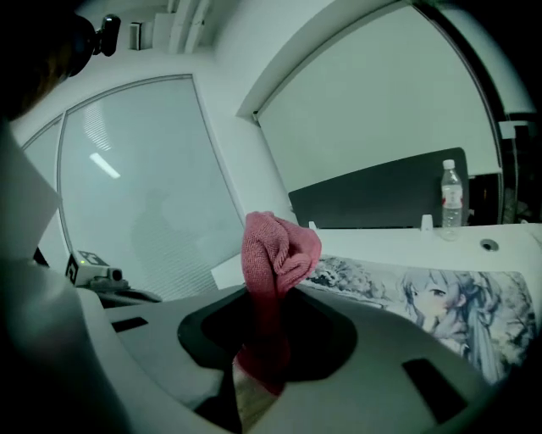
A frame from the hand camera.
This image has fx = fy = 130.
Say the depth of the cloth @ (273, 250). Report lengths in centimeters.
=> 9.5
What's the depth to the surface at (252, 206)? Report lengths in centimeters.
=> 91.5
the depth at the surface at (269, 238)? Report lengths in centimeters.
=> 9.5
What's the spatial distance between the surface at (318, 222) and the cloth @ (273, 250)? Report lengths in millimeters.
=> 643
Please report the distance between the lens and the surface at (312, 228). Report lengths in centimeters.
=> 72.2
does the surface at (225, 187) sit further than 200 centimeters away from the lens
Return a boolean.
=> False
